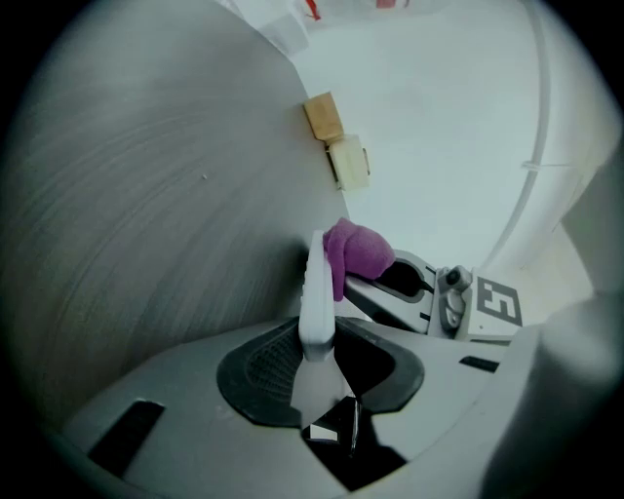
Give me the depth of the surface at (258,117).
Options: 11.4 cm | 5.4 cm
11.4 cm
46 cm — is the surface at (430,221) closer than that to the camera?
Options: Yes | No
No
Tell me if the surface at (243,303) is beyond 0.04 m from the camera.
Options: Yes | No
Yes
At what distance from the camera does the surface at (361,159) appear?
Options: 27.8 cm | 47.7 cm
47.7 cm
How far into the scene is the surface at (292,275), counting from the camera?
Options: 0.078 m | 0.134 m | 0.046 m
0.134 m
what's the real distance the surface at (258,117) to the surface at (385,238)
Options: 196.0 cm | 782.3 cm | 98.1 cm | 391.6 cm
98.1 cm
